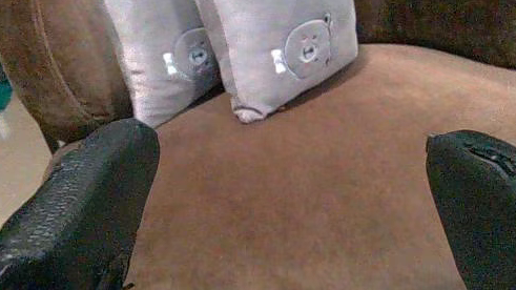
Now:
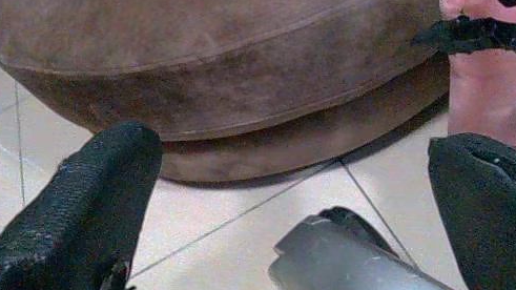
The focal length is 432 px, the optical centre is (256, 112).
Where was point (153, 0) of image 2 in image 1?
[217, 240]
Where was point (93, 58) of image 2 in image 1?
[139, 280]
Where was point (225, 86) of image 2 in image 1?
out of view
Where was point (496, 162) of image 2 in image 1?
on the gripper
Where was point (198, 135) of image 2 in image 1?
out of view
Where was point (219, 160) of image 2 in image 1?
out of view
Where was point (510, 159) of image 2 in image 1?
on the gripper
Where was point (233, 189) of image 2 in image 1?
out of view
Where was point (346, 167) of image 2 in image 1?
out of view
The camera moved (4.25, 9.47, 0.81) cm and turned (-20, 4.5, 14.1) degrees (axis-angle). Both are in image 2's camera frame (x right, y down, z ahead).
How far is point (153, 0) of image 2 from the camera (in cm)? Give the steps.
Same point in image 1: (217, 240)
Lens distortion: small
Corrected for the turn = (217, 240) rotated by (20, -4.5, -14.1) degrees = (198, 97)
Parallax in y = 97 - 0 = 97 px
Pixels from centre = 97 - 112 = -15 px
Depth = (focal length * move down - pixels from centre * move ahead) / parallax = (432 * 9.47 - (-15) * 0.81) / 97 = (4091.04 - (-12.15)) / 97 = 4103.19 / 97 = 42.3 cm
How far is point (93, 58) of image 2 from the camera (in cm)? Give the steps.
Same point in image 1: (139, 280)
Lens distortion: small
Corrected for the turn = (139, 280) rotated by (20, -4.5, -14.1) degrees = (137, 150)
Parallax in y = 150 - 58 = 92 px
Pixels from centre = 150 - 112 = 38 px
Depth = (focal length * move down - pixels from centre * move ahead) / parallax = (432 * 9.47 - 38 * 0.81) / 92 = (4091.04 - 30.78) / 92 = 4060.26 / 92 = 44.1 cm
